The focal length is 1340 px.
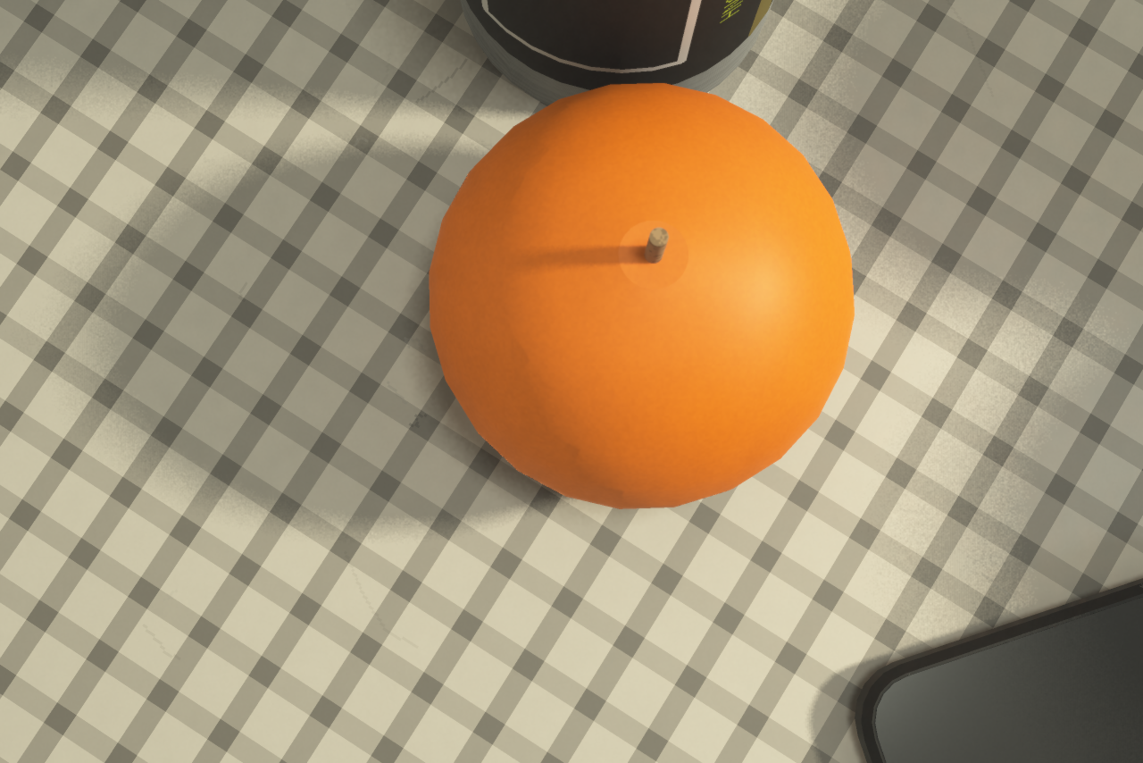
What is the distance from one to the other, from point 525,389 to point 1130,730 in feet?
0.401

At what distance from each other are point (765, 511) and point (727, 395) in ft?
0.193

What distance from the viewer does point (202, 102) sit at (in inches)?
9.77

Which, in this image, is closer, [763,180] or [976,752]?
[763,180]

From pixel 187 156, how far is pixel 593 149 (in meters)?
0.095

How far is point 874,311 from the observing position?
244 mm

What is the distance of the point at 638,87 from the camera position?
202 mm

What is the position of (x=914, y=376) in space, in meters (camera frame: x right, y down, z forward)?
(0.062, -0.001, 0.242)

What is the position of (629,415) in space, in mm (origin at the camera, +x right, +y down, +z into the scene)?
(8, 5, 185)

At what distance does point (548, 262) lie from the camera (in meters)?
0.184

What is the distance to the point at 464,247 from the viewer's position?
0.193 metres

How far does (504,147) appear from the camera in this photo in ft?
0.652

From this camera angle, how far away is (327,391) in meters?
0.241

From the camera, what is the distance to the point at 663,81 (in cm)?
23.1

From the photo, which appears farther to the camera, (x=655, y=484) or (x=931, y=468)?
(x=931, y=468)

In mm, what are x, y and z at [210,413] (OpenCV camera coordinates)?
(-65, 6, 240)

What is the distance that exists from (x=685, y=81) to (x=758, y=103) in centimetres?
2.0

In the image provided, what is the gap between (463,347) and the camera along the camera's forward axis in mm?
195

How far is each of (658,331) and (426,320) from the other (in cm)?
7.2

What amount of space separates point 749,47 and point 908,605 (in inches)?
4.13
